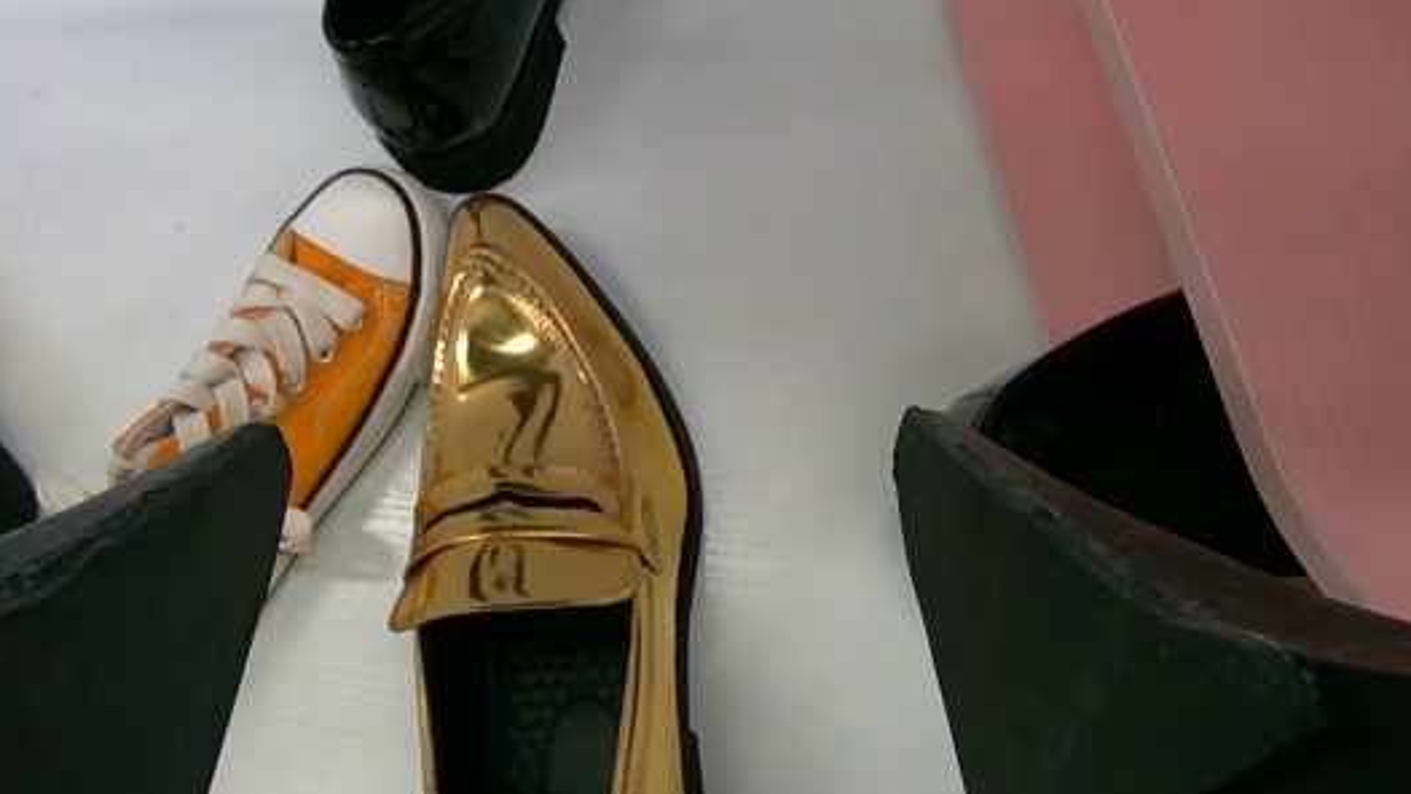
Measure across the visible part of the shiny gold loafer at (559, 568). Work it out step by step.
Real size: about 10.4 cm
Edges: (407, 572), (692, 566)
Apparent size = sqrt((692 - 407)^2 + (572 - 566)^2) = 285 px
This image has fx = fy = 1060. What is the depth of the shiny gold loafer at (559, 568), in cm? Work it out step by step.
Depth = focal length * real size / apparent size = 1060 * 10.4 / 285 = 38.7 cm
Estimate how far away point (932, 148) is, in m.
0.442
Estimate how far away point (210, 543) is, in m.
0.122
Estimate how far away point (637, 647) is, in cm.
32.7
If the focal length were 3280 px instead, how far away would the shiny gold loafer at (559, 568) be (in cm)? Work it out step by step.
Depth = focal length * real size / apparent size = 3280 * 10.4 / 285 = 119.7 cm
